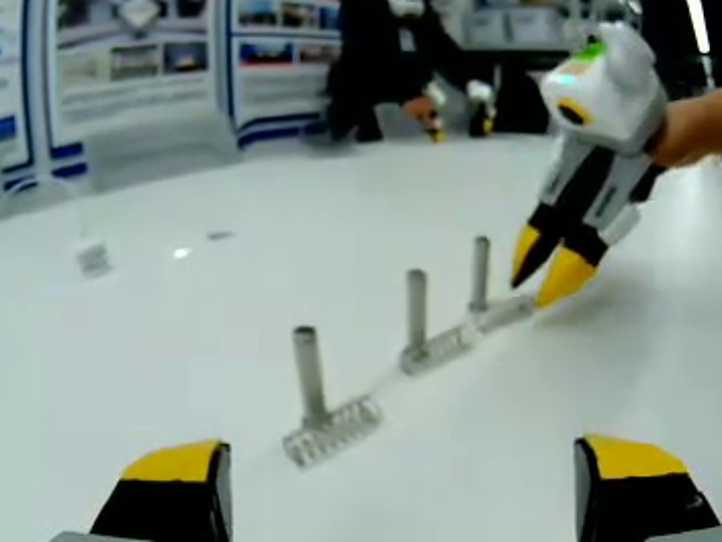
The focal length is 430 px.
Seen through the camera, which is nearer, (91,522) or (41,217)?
(91,522)

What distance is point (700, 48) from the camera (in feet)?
8.776

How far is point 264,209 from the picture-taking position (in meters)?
0.643

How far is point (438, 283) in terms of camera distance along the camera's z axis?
1.250ft

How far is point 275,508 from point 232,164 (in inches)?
43.03

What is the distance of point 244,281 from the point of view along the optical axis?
1.317 ft

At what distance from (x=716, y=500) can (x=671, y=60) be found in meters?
4.353

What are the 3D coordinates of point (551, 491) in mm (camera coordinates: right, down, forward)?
(84, 103, 166)

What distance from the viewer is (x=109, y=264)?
447 mm

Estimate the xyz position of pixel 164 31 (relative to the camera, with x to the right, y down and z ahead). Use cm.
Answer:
(-102.0, -117.7, 178.6)

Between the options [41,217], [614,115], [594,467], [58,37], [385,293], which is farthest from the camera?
[58,37]

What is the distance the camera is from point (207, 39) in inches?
77.15

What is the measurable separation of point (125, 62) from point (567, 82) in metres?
2.141

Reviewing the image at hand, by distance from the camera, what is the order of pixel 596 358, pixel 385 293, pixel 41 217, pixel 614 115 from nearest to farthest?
1. pixel 614 115
2. pixel 596 358
3. pixel 385 293
4. pixel 41 217

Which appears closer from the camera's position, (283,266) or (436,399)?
(436,399)

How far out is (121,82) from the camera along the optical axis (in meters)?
1.733

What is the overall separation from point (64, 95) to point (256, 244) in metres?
1.820

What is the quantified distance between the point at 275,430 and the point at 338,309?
13.8cm

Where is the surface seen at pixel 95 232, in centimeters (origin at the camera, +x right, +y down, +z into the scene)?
(-41.8, -5.3, 58.6)

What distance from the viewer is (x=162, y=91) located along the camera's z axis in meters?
1.894

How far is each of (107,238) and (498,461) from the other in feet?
1.911

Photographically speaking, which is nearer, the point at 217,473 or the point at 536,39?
the point at 217,473

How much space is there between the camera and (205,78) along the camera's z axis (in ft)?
6.656
